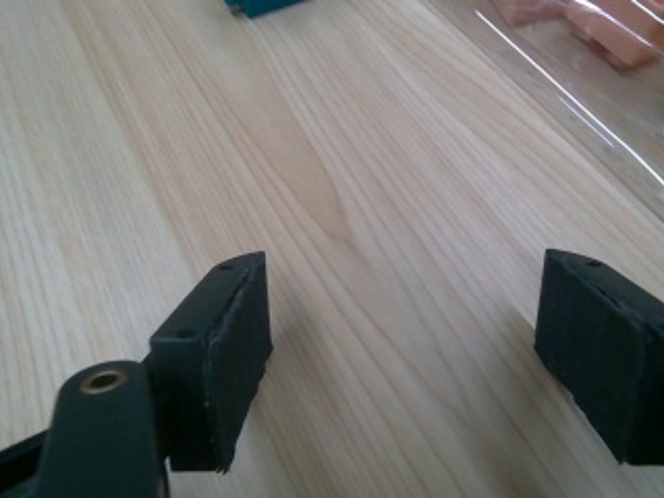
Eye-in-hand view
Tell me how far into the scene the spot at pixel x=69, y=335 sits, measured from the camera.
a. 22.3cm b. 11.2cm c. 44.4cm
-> b. 11.2cm
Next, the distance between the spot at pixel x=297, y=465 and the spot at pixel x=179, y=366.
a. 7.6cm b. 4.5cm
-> b. 4.5cm
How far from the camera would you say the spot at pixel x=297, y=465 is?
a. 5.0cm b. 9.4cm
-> b. 9.4cm
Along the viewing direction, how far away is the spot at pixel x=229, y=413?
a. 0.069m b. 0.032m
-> a. 0.069m
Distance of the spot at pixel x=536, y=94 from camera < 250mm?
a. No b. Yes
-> b. Yes
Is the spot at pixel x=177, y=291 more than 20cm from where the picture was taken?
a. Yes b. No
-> b. No
